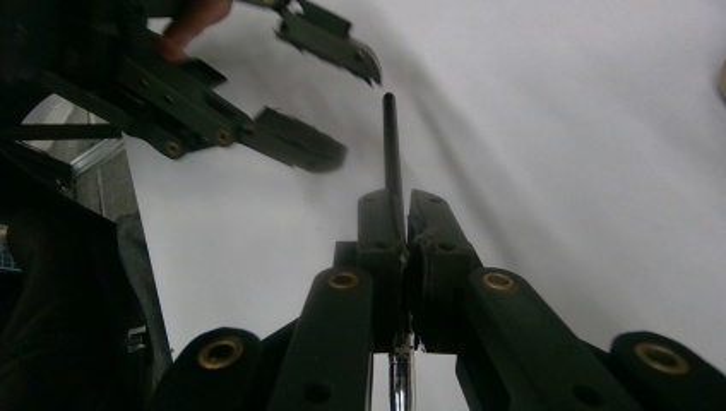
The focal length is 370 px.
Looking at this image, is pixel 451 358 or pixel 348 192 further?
pixel 348 192

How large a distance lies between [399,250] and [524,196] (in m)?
0.128

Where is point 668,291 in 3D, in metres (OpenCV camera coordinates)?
(0.127, 0.036, 0.153)

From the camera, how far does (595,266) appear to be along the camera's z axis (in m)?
0.165

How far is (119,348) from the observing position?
0.241 m

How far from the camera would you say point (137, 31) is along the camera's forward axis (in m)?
0.146

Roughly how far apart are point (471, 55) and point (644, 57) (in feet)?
0.285

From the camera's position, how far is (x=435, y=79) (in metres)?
0.225

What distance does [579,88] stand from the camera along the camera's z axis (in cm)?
19.5

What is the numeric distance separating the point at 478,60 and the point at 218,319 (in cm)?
21.7

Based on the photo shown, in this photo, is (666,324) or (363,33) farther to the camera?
(363,33)

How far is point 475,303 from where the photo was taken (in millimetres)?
68

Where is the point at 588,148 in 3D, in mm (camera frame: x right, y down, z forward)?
(112, -28, 183)

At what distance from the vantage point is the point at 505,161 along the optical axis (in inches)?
7.64

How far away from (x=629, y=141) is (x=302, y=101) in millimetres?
190

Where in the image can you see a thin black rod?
(391, 154)

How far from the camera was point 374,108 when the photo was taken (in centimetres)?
23.2

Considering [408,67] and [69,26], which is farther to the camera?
[408,67]
